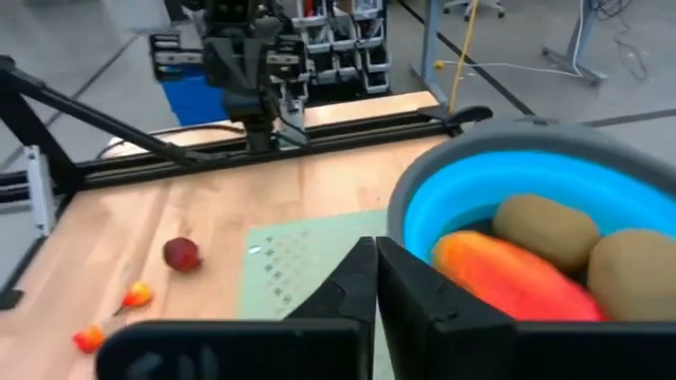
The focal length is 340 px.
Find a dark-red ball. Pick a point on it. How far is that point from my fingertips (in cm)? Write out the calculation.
Where the fingertips would meet: at (372, 249), depth ≈ 10.9 cm
Dark-red ball: at (182, 257), depth ≈ 45.8 cm
Ahead = object depth − fingertip depth = 45.8 − 10.9 = 34.9 cm
Right of the fingertips ≈ -22.2 cm
Down from the fingertips ≈ 7.0 cm
Distance = √(ahead² + right² + down²) = √(34.9² + (-22.2)² + 7.0²) = 42.0 cm
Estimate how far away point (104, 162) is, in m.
0.668
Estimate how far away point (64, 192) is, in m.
0.618
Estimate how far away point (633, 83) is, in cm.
237.2
